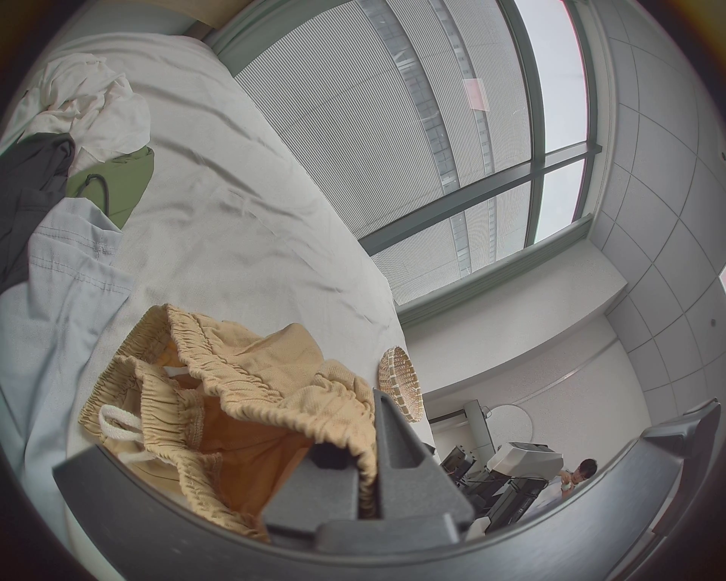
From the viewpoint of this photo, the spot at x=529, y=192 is 1.30 meters away.
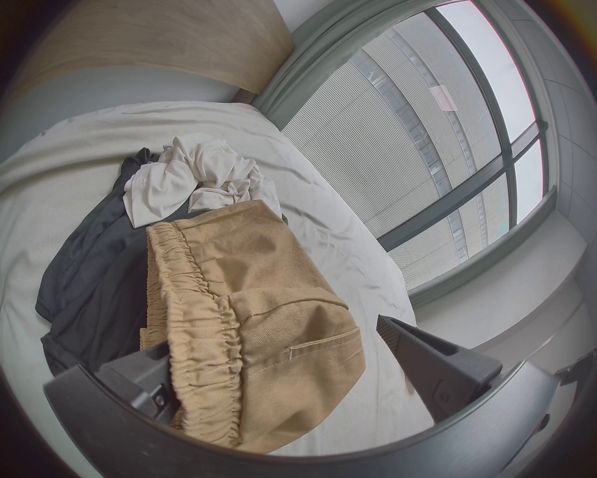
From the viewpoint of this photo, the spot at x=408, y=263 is 1.53 meters away.
